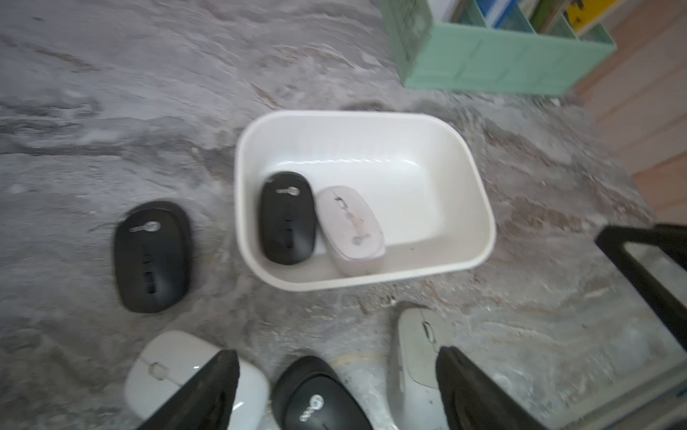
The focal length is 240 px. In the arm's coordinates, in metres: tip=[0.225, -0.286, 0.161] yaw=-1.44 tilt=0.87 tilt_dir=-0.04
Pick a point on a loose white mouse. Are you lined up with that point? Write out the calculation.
Loose white mouse: at (167, 372)
Spot straight below the gripper: (307, 336)
Gap right in the image ~ -0.114 m
Gap up in the image ~ -0.024 m
Image right, in the arm's axes = (cos(yaw), sin(yaw)) = (cos(-1.44), sin(-1.44)) = (0.130, -0.991)
Image up, in the arm's axes = (-sin(yaw), cos(yaw)) = (0.991, 0.130)
Move = gap right * image right + gap up * image up = -0.114 * (0.130, -0.991) + (-0.024) * (0.991, 0.130) = (-0.039, 0.110) m
Goal = tip + move = (0.225, -0.286) + (-0.039, 0.110) = (0.186, -0.176) m
Length of the move = sqrt((-0.039)**2 + 0.110**2) = 0.117 m
Lined up (within 0.02 m)? 0.117 >= 0.02, so no
